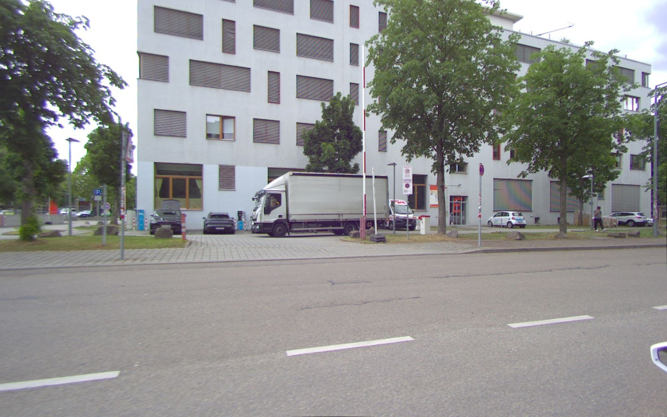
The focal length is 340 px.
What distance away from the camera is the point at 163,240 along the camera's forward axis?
1154 centimetres

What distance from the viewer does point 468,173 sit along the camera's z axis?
3571 centimetres

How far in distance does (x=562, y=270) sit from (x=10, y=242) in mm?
15103

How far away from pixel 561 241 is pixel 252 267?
501 inches

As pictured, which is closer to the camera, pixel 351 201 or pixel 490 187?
pixel 351 201

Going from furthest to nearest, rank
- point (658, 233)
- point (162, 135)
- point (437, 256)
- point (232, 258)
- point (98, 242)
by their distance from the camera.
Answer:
point (162, 135), point (658, 233), point (98, 242), point (437, 256), point (232, 258)

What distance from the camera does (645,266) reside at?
29.0 ft

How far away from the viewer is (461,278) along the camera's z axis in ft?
23.1

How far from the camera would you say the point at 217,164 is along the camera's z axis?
2705 centimetres

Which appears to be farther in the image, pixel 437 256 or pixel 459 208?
pixel 459 208

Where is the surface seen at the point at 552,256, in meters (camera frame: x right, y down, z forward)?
(6.53, 1.33, 10.31)

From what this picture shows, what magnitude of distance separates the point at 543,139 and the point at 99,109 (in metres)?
20.8

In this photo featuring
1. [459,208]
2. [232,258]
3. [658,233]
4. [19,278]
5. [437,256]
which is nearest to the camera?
[19,278]

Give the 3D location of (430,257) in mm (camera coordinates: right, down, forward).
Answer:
(2737, 1287, 9900)

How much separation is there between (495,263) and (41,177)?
24092 mm

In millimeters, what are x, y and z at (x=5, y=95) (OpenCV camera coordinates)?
(-9323, -3136, 9629)

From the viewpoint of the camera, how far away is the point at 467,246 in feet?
39.4

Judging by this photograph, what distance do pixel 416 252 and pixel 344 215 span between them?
9275 mm

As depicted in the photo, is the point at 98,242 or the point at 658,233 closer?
the point at 98,242

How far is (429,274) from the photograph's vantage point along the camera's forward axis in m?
7.39

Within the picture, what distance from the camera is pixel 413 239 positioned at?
44.5 feet

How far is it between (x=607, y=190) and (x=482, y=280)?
48.6 metres

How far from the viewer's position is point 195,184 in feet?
107
